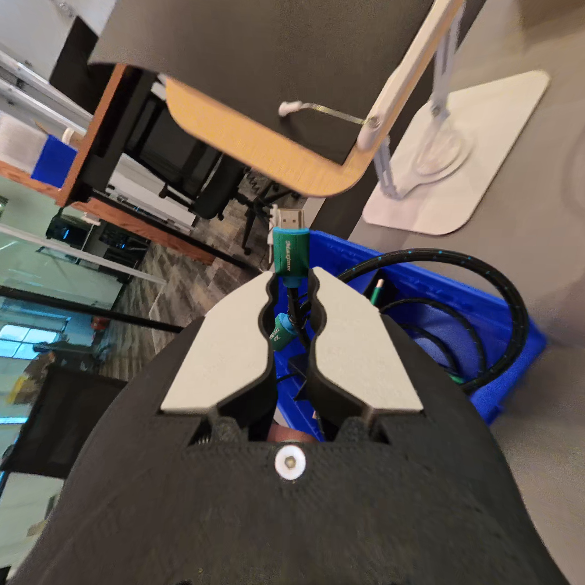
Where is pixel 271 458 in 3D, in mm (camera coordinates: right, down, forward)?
(-4, 34, 50)

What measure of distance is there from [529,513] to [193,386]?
11.82 inches

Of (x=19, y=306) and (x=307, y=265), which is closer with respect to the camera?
(x=307, y=265)

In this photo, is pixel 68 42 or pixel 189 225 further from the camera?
pixel 189 225

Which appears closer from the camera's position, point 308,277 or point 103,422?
point 103,422

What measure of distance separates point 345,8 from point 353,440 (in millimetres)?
353

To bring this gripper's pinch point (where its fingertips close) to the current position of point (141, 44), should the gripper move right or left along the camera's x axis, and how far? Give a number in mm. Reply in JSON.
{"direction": "left", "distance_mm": 178}

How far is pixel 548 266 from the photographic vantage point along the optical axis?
0.240 meters

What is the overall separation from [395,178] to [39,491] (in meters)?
5.925

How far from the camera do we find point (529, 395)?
221 mm

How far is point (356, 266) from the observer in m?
0.141

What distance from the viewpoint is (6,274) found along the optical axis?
3.838m

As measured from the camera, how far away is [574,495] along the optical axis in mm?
188

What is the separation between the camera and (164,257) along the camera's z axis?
450.8cm

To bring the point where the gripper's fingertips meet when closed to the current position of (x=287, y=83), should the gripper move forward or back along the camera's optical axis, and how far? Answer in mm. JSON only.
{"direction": "forward", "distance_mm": 102}

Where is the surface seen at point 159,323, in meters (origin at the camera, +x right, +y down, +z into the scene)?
(-0.847, 0.196, 1.568)

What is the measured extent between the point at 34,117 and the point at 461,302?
462.8 centimetres

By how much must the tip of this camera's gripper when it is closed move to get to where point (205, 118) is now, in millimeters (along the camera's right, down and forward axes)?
(-93, -174, 118)

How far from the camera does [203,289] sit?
2.661m

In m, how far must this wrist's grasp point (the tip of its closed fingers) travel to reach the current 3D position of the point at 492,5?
0.589

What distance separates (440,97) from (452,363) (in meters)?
0.363

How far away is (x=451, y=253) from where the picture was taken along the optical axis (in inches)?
4.97

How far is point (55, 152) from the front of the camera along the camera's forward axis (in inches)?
42.47

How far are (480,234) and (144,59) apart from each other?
0.438 metres

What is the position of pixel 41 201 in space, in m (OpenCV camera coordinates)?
(-4.947, -1.793, 4.839)

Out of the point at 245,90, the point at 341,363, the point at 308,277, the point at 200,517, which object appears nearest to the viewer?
the point at 200,517

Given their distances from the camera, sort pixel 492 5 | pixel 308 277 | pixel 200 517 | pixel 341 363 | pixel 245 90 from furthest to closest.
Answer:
1. pixel 492 5
2. pixel 245 90
3. pixel 308 277
4. pixel 341 363
5. pixel 200 517
